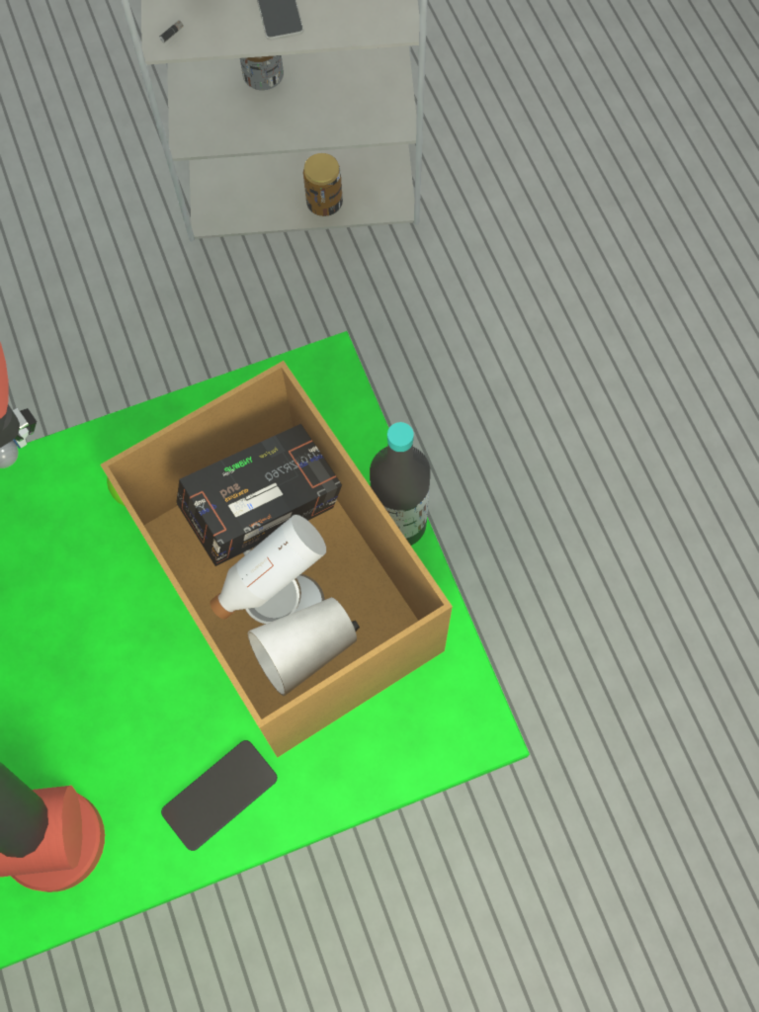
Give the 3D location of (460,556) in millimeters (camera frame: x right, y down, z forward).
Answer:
(168, 106, 2476)

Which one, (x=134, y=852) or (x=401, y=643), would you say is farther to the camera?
(x=134, y=852)

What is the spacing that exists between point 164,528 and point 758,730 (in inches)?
52.04

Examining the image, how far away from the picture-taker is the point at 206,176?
280.3cm

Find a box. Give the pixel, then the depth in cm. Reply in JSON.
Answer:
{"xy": [257, 493], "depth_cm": 146.1}

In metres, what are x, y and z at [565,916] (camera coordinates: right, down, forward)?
(0.349, 0.769, 2.227)

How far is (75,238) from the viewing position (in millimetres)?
2757

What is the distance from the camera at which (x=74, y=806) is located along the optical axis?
1.409 m

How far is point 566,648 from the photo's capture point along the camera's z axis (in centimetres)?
240.6

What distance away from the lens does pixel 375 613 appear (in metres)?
1.601

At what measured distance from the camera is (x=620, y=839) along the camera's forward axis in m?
2.274

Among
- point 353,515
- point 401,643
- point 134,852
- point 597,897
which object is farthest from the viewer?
point 597,897

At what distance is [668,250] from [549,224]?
27.7 centimetres

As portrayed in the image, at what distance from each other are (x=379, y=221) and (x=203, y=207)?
1.354 feet

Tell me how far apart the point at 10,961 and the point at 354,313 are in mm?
1624

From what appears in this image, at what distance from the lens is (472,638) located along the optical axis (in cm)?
159.0

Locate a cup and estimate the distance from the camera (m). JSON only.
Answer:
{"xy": [301, 643], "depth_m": 1.416}

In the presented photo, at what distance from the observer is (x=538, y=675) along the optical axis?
2.387 meters
